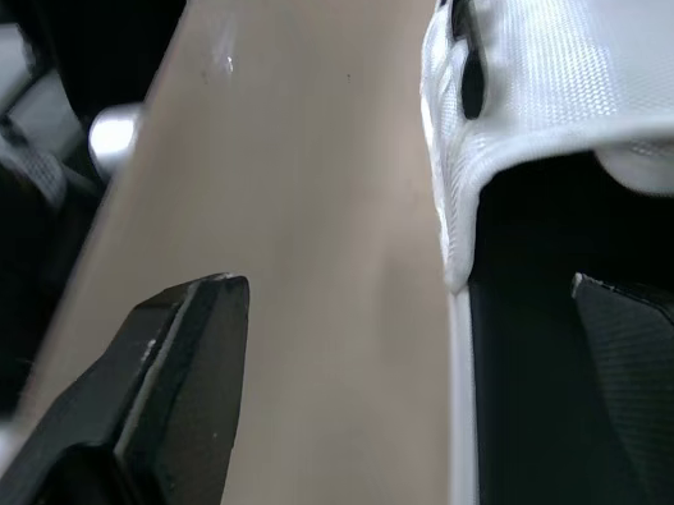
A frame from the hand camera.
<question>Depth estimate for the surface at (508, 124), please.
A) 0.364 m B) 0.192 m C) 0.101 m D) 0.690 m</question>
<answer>C) 0.101 m</answer>
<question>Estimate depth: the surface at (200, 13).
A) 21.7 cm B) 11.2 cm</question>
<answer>A) 21.7 cm</answer>
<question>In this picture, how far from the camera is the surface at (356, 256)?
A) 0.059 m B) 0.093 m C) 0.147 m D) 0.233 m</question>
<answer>C) 0.147 m</answer>
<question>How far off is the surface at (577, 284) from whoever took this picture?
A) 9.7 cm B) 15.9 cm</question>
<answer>A) 9.7 cm</answer>
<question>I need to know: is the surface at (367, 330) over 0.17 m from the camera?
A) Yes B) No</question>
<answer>B) No</answer>
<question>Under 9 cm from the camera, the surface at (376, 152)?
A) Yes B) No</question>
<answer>B) No</answer>
